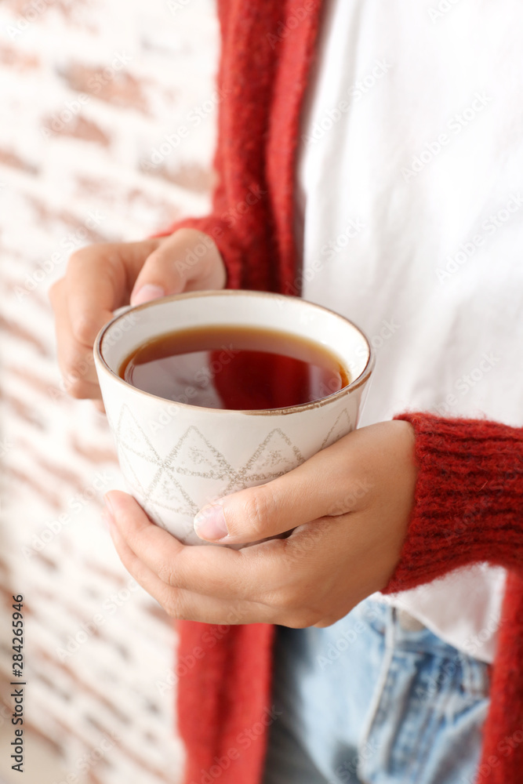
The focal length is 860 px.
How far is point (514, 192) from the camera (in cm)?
38.9
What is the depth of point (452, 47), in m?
0.388
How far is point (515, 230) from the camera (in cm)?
39.4
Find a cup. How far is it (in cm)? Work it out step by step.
Pixel: (219, 437)
Edges: (118, 454), (365, 336)
Size in the image = sqrt((365 - 118)^2 + (454 - 336)^2) = 274 px
True size ≈ 10.2 cm
Distance from the camera = focal length * true size / size in the image = 860 * 10.2 / 274 = 32.0 cm
